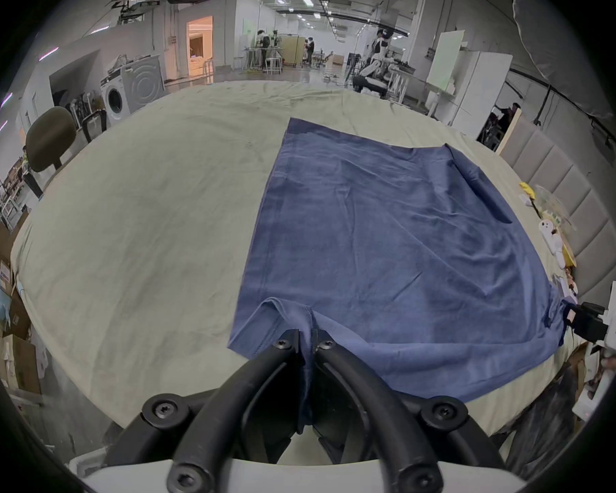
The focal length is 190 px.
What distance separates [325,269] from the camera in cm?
17.0

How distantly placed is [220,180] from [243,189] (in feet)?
0.124

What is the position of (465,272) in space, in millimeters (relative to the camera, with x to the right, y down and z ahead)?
(193, 31, 185)

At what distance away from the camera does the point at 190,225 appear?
17.6 cm

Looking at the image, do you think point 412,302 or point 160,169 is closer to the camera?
point 412,302

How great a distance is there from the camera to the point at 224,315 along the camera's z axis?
0.136 meters

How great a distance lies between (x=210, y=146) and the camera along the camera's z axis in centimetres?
26.8

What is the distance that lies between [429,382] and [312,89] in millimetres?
888

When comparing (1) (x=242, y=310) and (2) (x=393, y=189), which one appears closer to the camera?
(1) (x=242, y=310)

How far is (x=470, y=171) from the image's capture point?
0.288 meters

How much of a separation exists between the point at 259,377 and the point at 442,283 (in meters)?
0.197

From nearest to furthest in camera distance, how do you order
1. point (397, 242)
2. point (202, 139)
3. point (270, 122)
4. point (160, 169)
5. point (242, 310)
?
point (242, 310) → point (397, 242) → point (160, 169) → point (202, 139) → point (270, 122)

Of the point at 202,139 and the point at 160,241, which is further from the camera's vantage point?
the point at 202,139

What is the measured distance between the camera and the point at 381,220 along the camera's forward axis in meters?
0.211

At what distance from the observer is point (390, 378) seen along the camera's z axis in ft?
0.372

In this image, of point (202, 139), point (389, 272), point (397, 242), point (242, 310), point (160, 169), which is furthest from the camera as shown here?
point (202, 139)

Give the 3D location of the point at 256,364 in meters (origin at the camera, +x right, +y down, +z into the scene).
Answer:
(-0.021, 0.049, 0.069)

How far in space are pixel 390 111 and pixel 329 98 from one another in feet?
0.775

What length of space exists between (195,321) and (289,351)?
94mm

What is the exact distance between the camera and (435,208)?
23.8cm

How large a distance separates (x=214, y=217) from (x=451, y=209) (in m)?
0.324

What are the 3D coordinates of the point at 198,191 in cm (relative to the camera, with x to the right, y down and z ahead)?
(-13.2, -6.7, 20.5)

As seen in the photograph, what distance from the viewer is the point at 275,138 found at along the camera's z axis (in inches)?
11.59
